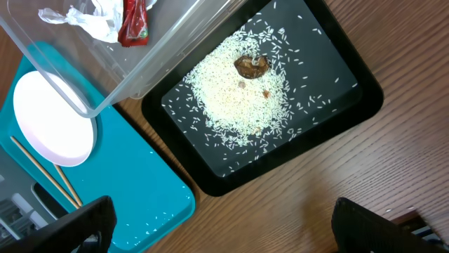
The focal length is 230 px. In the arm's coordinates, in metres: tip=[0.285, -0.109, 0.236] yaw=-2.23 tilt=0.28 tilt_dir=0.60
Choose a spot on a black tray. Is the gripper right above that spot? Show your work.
Black tray: at (351, 105)
Where the gripper would land: (269, 94)
Gap right in the picture ≈ 0.103 m
Gap up in the picture ≈ -0.007 m
Picture right, in the arm's axes = (cos(yaw), sin(yaw)) = (cos(-2.23), sin(-2.23)) = (-0.612, -0.790)
Picture up, in the arm's axes = (-sin(yaw), cos(yaw)) = (0.790, -0.612)
Move = gap right · picture right + gap up · picture up = 0.103 · (-0.612, -0.790) + (-0.007) · (0.790, -0.612) = (-0.069, -0.077) m
Goal = tip + move = (0.285, -0.109) + (-0.069, -0.077) = (0.216, -0.186) m
Distance to move = √((-0.069)² + (-0.077)²) = 0.103 m
Lined up (within 0.02 m)? 0.103 ≥ 0.02, so no
